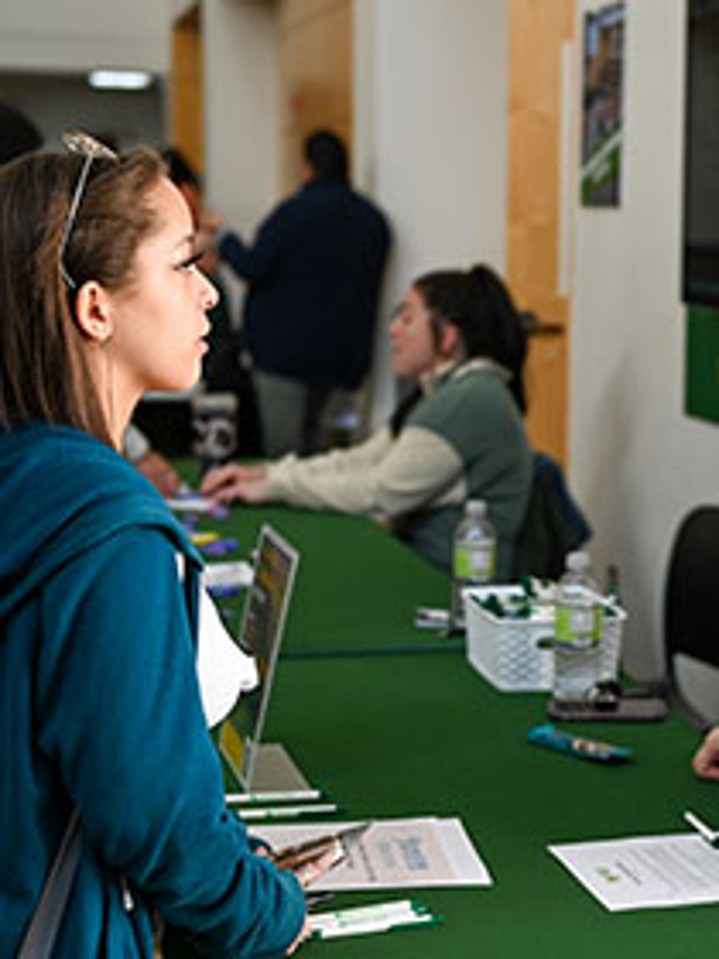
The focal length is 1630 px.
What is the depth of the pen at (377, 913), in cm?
162.2
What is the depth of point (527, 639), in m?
2.471
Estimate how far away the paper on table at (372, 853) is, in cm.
178.5
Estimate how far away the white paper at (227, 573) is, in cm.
315.6
